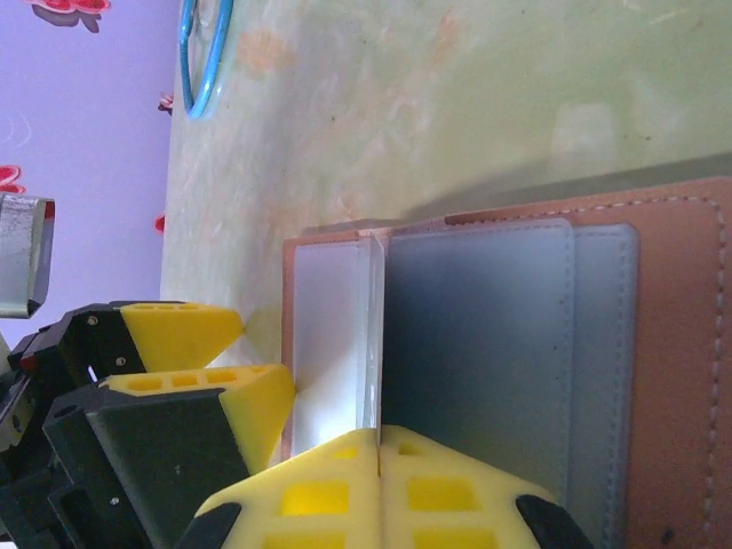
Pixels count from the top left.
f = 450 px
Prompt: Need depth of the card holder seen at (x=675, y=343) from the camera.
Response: 68 millimetres

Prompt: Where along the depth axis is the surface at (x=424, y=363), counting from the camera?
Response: 112 millimetres

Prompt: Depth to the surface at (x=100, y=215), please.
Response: 599 millimetres

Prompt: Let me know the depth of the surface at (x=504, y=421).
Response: 91 millimetres

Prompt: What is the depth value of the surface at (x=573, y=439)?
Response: 81 millimetres

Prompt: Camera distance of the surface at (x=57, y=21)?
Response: 570 millimetres

